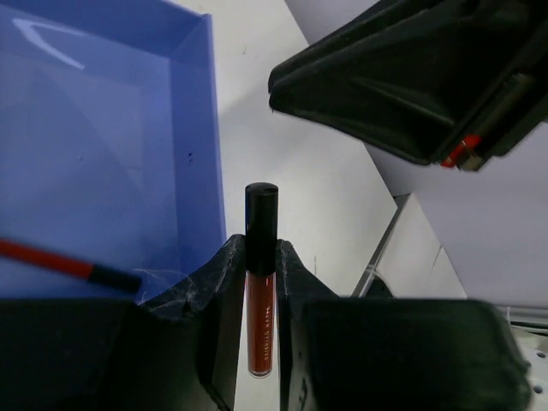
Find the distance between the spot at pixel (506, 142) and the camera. About 14.4 centimeters.
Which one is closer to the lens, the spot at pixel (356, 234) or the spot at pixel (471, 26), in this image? I'd say the spot at pixel (471, 26).
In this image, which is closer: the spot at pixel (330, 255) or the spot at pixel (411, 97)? The nearer one is the spot at pixel (411, 97).
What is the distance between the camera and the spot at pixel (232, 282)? Roughly 9.6 centimeters.
